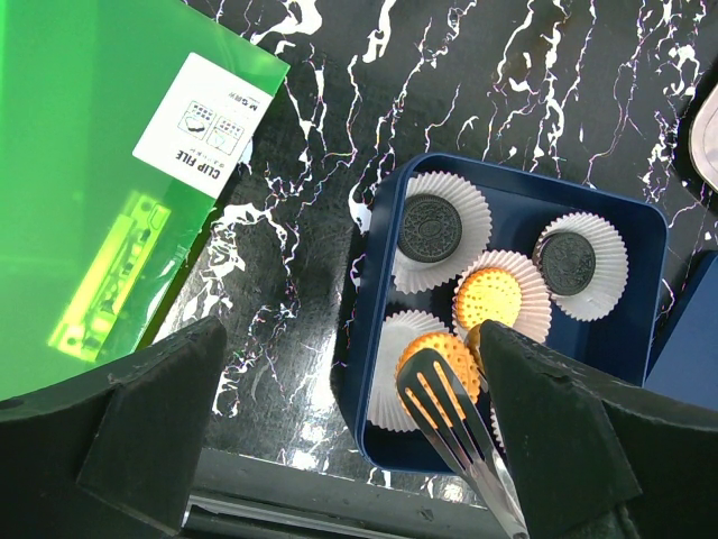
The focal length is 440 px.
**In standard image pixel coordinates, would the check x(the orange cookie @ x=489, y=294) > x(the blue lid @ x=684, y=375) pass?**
no

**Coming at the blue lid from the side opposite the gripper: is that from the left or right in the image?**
right

